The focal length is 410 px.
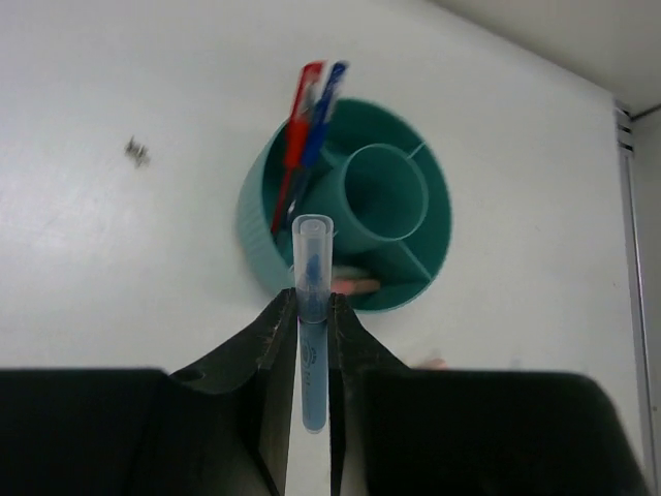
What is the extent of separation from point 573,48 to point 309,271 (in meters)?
0.572

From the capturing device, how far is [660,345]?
0.589 m

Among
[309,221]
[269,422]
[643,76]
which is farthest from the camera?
[643,76]

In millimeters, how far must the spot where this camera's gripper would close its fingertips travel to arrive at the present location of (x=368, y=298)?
153

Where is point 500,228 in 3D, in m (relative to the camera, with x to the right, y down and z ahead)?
(0.201, -0.029, 0.464)

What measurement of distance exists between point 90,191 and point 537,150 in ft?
1.664

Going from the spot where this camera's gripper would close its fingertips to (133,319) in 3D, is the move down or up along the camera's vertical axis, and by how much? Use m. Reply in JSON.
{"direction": "down", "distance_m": 0.030}

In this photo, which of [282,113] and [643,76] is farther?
[643,76]

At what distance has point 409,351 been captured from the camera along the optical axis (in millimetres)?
383

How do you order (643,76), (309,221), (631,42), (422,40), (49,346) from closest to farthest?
1. (309,221)
2. (49,346)
3. (422,40)
4. (631,42)
5. (643,76)

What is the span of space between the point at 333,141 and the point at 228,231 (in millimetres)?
111

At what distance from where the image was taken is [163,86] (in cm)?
32.8

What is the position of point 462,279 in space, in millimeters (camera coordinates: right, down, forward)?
(144, 27, 426)

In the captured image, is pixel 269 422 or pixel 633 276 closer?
pixel 269 422

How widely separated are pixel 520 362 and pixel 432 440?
470 mm

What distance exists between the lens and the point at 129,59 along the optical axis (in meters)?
0.320

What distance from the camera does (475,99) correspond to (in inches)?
19.04

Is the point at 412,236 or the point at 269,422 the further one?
the point at 412,236

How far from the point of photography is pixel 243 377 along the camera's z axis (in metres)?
0.072

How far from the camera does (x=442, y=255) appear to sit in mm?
291

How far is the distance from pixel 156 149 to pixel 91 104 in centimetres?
5.5

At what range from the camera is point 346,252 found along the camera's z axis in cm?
27.4

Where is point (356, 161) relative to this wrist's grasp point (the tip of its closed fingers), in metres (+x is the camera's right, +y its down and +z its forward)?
(0.025, -0.077, 0.113)

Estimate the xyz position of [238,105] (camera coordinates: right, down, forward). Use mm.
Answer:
(-77, -130, 353)

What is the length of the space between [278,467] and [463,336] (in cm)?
35.4

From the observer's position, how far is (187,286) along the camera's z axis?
1.016 feet

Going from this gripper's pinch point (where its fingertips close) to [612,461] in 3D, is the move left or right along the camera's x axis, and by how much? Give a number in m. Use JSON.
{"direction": "right", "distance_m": 0.027}
